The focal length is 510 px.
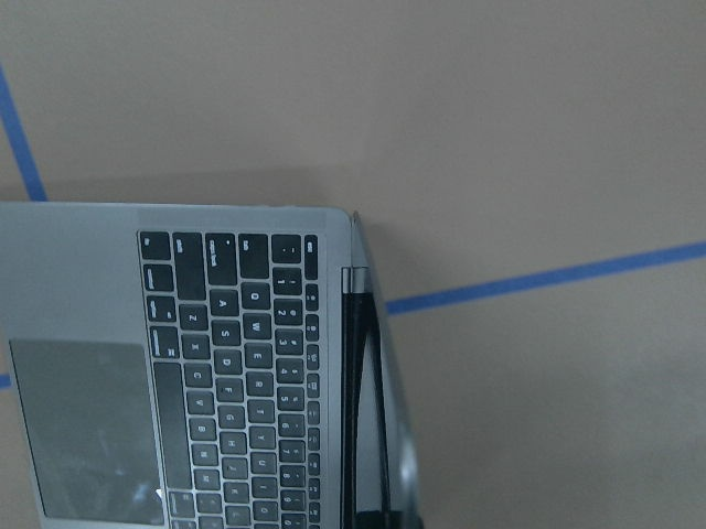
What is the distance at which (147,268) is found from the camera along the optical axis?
0.278m

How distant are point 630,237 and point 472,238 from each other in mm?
100

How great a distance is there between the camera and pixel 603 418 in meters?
0.359

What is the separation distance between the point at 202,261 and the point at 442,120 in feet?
0.516

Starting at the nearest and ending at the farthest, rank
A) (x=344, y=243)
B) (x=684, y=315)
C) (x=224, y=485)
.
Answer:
1. (x=344, y=243)
2. (x=224, y=485)
3. (x=684, y=315)

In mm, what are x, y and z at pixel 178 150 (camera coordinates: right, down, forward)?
(-101, -67, 296)

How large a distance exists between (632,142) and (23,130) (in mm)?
355

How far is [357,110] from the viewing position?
0.292m

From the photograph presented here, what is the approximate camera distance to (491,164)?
30.4 centimetres

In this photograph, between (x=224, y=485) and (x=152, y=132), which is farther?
(x=224, y=485)

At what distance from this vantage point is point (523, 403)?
353 mm

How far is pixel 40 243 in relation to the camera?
27.4 cm

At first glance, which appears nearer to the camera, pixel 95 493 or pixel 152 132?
pixel 152 132

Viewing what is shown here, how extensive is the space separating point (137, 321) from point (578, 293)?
0.271 metres

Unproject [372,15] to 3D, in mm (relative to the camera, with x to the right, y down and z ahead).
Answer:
(11, -137, 279)

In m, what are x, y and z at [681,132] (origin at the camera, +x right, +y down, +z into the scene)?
(0.196, -0.080, 0.304)

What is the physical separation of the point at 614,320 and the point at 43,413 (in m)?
0.363

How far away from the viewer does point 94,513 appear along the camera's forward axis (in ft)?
1.055

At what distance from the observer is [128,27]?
0.277m

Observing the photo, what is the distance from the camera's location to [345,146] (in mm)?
297

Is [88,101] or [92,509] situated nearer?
[88,101]

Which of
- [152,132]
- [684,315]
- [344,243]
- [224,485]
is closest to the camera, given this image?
[344,243]

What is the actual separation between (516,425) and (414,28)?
0.268 meters
